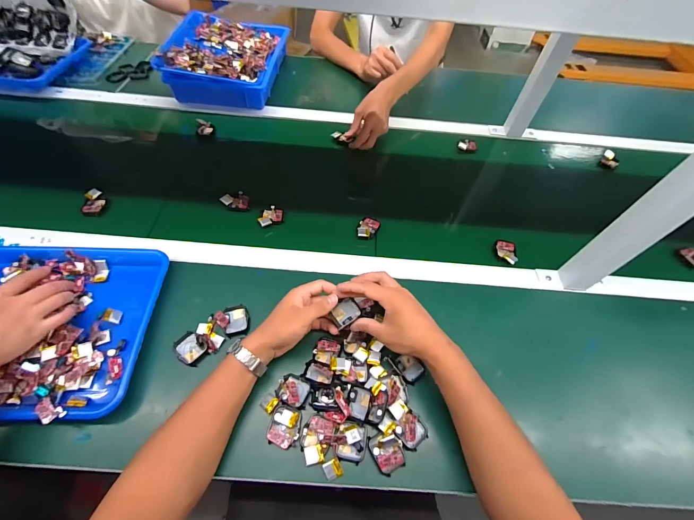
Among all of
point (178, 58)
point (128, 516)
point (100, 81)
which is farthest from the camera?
point (100, 81)

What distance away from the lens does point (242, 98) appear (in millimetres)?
758

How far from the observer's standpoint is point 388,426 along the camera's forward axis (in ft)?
1.34

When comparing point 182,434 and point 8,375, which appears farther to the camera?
point 8,375

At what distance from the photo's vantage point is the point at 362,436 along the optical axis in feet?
1.32

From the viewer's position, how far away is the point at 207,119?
0.83 metres

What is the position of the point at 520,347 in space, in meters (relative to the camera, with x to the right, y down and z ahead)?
(0.263, 0.133, 0.481)

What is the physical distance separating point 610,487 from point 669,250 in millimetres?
462

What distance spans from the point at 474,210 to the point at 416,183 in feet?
1.59

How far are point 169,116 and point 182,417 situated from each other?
107.9 cm

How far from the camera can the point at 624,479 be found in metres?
0.41

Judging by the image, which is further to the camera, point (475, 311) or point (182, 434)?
point (475, 311)

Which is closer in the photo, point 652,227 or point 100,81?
point 652,227

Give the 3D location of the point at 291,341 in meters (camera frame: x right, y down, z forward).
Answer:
(-0.073, 0.107, 0.418)

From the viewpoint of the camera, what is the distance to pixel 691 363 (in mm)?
490

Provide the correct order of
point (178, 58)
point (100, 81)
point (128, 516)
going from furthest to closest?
point (100, 81) > point (178, 58) > point (128, 516)

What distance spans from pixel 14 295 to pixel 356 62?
33.66 inches

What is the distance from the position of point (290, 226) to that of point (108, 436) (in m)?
0.41

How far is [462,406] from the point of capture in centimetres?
37.5

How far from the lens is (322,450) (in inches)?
15.48

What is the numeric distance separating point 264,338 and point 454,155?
610 millimetres

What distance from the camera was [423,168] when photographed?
4.293 ft

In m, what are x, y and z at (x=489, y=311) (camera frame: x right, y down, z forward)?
(0.224, 0.080, 0.500)
